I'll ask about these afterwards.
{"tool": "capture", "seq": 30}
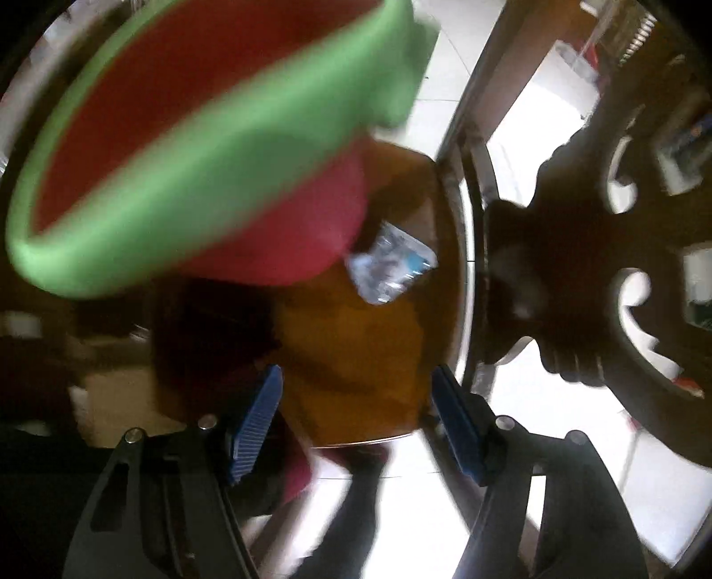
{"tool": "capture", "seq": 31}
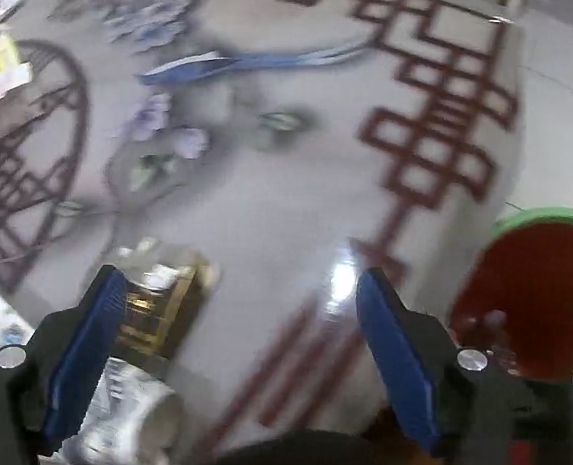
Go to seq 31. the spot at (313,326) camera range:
9.5 inches
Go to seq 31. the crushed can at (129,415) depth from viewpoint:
6.9 inches
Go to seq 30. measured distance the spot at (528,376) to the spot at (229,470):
26.2 inches
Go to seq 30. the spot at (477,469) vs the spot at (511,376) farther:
the spot at (511,376)
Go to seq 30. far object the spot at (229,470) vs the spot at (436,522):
the spot at (436,522)
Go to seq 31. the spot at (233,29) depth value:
14.7 inches
